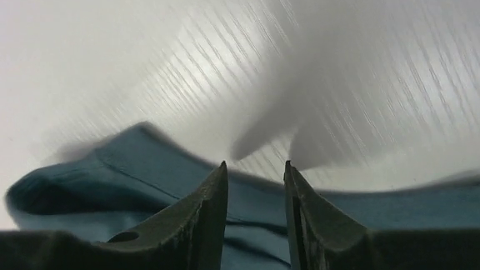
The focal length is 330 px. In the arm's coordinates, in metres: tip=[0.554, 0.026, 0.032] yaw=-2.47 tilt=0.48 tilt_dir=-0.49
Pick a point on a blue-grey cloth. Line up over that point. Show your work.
Blue-grey cloth: pixel (95, 197)
Where the gripper would land: (257, 168)
Offset right in the picture ≈ -0.089 m
Offset up in the picture ≈ -0.024 m
Picture right, in the arm's axes = (cos(yaw), sin(yaw)) = (cos(-2.47), sin(-2.47)) = (-0.783, -0.622)
Picture up, in the arm's axes = (-sin(yaw), cos(yaw)) = (0.622, -0.783)
Move = offset right · picture right + offset up · picture up = -0.089 · (-0.783, -0.622) + (-0.024) · (0.622, -0.783) = (0.055, 0.074) m
Goal = tip + move = (0.554, 0.026) + (0.055, 0.074) = (0.609, 0.100) m
Distance to move = √(0.055² + 0.074²) = 0.092 m
Lined up before the move (within 0.02 m)? 0.092 ≥ 0.02, so no
